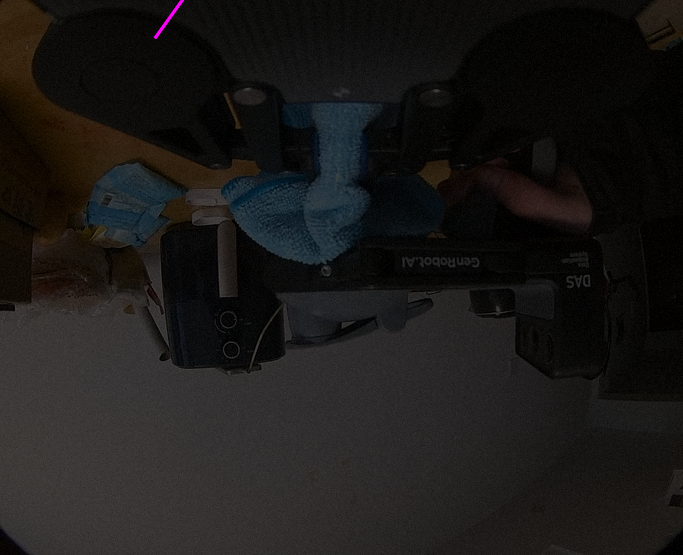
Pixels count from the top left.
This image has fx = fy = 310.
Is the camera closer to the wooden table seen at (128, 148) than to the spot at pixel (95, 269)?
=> Yes.
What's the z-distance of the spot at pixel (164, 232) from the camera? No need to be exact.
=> 63 cm.
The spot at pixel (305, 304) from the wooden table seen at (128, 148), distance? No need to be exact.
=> 29 cm.
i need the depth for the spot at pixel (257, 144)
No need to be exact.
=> 8 cm.
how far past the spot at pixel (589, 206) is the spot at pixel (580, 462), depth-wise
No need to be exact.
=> 145 cm.
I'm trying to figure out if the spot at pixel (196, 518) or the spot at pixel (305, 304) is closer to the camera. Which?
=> The spot at pixel (305, 304).
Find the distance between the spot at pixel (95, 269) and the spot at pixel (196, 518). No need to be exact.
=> 102 cm.
